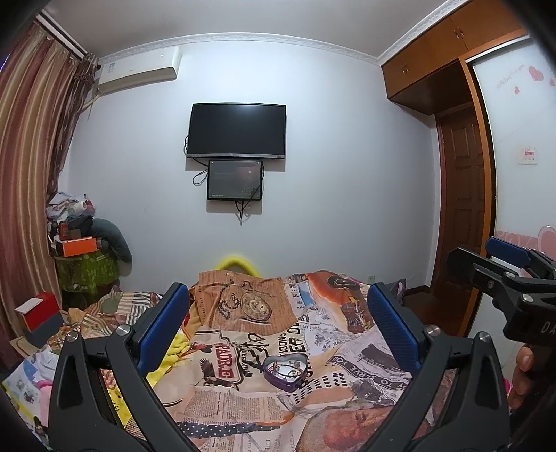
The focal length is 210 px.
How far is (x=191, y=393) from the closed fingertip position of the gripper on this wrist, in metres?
0.401

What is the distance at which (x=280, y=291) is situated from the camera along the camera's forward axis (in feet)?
3.046

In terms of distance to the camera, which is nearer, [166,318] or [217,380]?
[166,318]

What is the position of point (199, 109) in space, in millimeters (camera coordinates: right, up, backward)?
(-588, 853, -1343)

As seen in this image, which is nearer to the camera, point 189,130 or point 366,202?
point 189,130

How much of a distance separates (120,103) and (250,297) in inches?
76.18

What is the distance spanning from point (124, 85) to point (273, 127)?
146.4cm

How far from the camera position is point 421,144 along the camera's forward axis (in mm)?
1766

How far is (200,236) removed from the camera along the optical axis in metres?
1.518

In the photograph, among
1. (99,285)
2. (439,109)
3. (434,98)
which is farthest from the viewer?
(439,109)

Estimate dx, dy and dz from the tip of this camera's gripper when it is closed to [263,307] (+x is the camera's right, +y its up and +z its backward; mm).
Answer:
(-56, -284, -638)

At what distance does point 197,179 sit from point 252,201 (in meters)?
0.446

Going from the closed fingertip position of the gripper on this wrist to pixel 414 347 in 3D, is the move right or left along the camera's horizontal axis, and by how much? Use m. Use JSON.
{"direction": "right", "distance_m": 0.057}

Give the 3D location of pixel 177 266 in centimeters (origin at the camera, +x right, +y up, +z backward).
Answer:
(-78.8, -32.7, -150.7)

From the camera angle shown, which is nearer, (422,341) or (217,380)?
(422,341)

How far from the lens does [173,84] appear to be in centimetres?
134.1

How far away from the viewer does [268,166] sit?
154.7cm

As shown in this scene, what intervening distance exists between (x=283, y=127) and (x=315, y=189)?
534 millimetres

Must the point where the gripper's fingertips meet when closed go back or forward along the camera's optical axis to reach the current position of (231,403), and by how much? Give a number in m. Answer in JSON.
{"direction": "forward", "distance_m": 0.155}

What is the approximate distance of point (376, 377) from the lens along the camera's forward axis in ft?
1.021

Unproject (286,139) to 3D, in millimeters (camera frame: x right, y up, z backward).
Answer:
(61, 643, -1548)

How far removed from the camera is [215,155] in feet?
4.607

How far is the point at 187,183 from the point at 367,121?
160.2 cm

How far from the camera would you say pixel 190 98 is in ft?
4.548

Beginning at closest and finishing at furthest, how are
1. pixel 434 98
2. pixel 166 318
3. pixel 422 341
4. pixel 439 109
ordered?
pixel 422 341 < pixel 166 318 < pixel 434 98 < pixel 439 109

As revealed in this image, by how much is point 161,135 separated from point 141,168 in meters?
0.303

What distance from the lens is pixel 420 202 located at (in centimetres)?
182.1
